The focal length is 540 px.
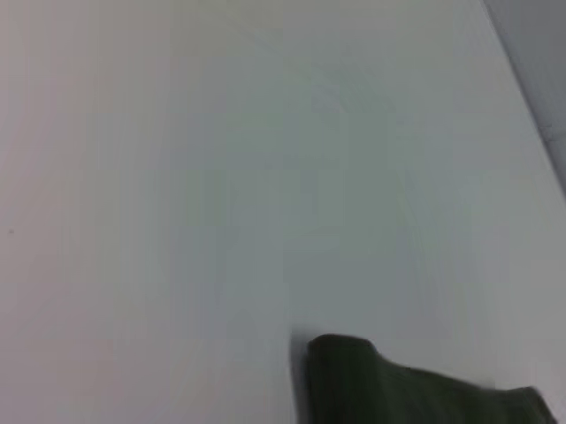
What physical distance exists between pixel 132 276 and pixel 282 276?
0.079m

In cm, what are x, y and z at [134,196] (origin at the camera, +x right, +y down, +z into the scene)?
(-5.3, -0.7, 20.0)

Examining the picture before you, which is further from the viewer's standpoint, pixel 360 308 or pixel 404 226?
pixel 404 226

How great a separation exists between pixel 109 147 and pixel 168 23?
0.093 m

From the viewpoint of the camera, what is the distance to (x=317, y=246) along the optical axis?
0.272 m

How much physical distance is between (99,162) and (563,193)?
78.9 cm

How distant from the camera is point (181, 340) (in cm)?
18.6

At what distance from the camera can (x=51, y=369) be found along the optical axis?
5.87 inches

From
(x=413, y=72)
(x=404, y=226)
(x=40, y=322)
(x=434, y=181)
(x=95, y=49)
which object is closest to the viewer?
(x=40, y=322)

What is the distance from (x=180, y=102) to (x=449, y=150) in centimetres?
32.4

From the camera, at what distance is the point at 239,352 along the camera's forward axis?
0.203 metres

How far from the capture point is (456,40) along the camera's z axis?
71.8cm

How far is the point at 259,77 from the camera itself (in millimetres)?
306

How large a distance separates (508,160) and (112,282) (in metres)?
0.578

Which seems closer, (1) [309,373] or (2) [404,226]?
(1) [309,373]

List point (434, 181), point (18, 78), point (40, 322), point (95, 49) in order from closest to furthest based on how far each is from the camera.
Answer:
point (40, 322) < point (18, 78) < point (95, 49) < point (434, 181)

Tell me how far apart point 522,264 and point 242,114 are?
352 mm

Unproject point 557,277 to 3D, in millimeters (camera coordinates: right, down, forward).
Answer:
(300, 67, 583)

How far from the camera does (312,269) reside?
260 millimetres

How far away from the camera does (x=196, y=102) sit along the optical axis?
0.828 feet

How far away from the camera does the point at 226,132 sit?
259mm

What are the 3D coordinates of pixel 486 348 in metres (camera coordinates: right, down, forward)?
(0.141, 0.090, 0.366)

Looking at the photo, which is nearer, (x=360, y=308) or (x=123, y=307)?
(x=123, y=307)
